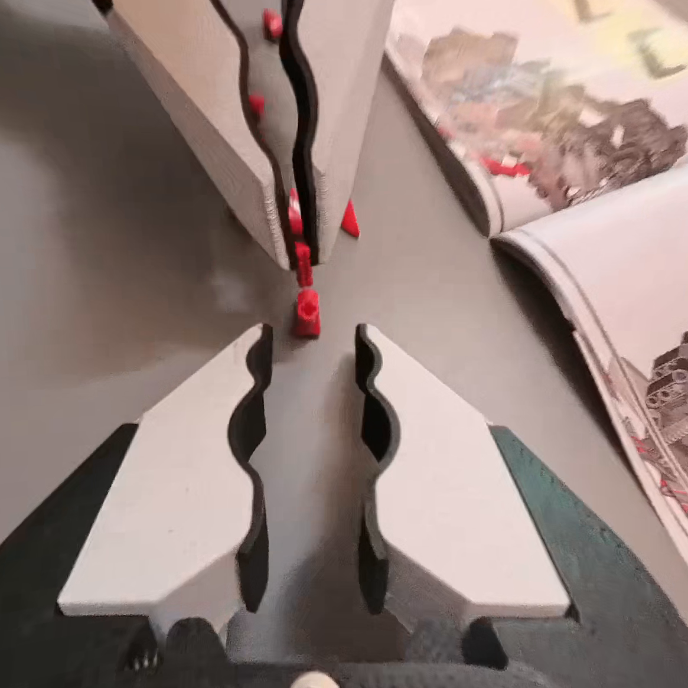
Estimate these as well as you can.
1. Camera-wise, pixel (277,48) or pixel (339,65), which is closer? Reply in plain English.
Closer: pixel (339,65)
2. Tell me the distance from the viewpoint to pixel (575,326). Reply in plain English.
I'd say 16.1 cm.
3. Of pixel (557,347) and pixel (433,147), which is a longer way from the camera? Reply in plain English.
That would be pixel (433,147).
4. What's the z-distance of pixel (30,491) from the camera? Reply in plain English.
Roughly 14.3 cm.
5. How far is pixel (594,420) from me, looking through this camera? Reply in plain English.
Pixel (594,420) sits about 16.1 cm away.
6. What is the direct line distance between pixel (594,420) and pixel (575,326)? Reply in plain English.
Best guess: 3.2 cm.
